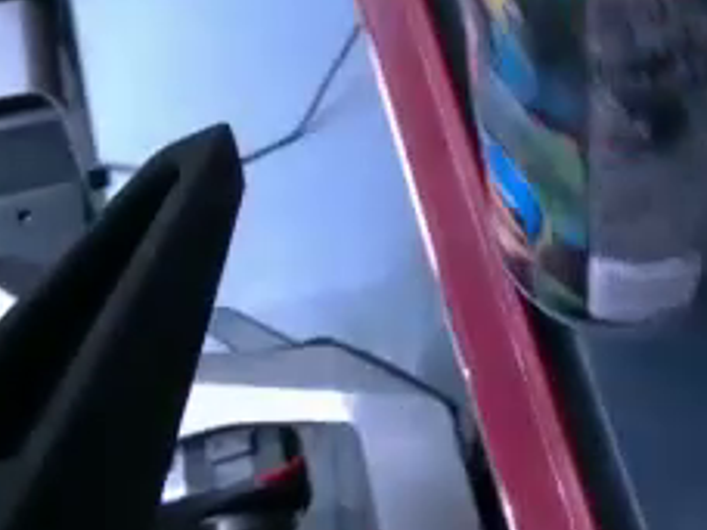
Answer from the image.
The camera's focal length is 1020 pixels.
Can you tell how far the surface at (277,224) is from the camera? 132 centimeters.
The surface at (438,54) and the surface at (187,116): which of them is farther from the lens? The surface at (187,116).
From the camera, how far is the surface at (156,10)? 148 centimeters.
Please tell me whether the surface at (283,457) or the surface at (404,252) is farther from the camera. The surface at (404,252).
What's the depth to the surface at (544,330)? 27 centimeters.
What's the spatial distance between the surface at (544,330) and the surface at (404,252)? 99 centimeters.
